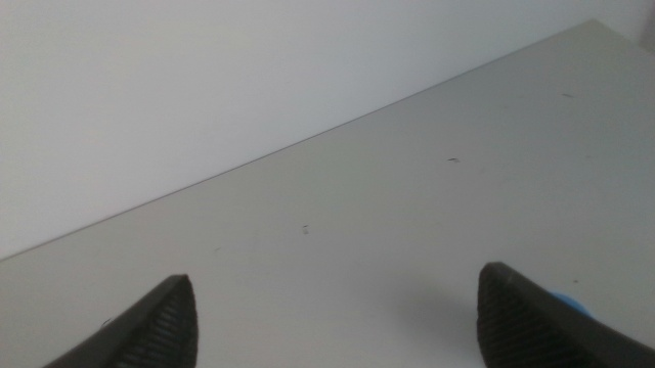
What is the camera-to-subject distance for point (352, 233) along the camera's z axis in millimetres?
568

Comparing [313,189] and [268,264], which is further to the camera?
[313,189]

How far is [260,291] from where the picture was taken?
53.4 cm

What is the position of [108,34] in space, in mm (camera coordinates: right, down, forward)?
(-214, -146, 446)

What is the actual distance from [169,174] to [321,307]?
0.270m

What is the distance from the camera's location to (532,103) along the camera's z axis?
2.211 feet

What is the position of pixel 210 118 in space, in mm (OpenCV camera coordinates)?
(-151, -84, 571)

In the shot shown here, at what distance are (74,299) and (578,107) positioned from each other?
711 mm

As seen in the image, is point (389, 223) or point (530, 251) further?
point (389, 223)

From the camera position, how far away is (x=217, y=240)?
1.920 ft

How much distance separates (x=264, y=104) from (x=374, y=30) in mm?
168

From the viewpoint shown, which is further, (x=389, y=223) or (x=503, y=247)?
(x=389, y=223)

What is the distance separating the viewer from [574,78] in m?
0.697

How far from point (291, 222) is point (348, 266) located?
0.324 ft

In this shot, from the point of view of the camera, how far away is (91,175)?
557 mm

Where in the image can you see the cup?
(566, 301)

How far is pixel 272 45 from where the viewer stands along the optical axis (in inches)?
21.10

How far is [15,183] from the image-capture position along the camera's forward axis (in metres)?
0.521
